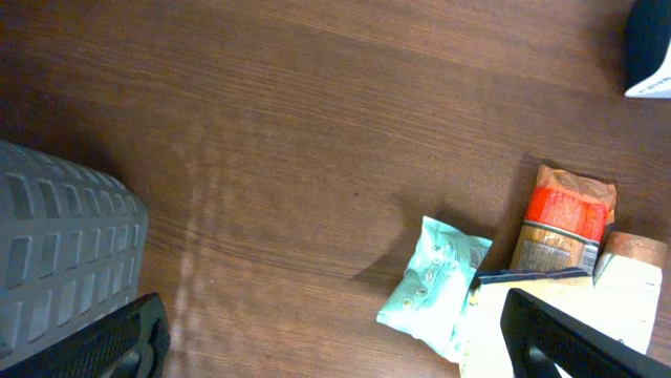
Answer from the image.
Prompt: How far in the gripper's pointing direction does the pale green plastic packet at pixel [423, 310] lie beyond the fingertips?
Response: 0.176 metres

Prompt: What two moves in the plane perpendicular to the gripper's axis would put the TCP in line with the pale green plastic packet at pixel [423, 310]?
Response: Right 0.084 metres / down 0.180 metres

